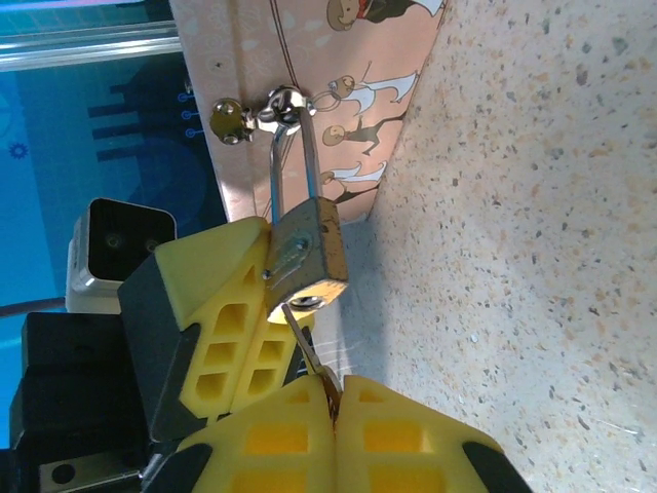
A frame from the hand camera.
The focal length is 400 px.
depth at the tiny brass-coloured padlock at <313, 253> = 0.10 m
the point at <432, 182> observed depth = 0.17 m
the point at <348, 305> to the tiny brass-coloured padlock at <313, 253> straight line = 0.27 m
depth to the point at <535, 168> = 0.11 m
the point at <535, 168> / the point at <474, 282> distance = 0.06 m
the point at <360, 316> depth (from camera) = 0.33 m
